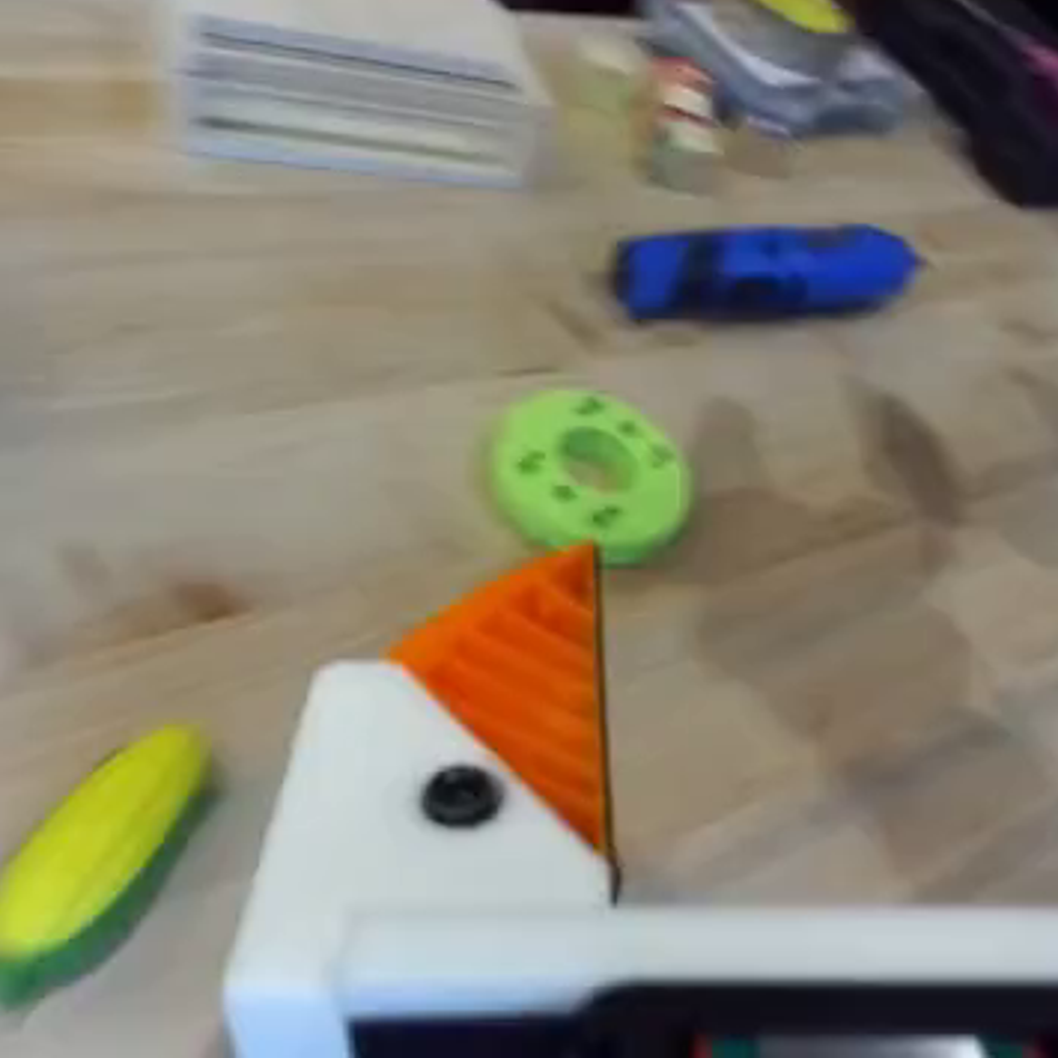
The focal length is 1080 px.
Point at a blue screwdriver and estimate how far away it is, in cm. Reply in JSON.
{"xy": [740, 272], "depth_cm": 57.9}
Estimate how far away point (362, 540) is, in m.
0.425
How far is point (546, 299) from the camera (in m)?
0.560
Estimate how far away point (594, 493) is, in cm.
45.8
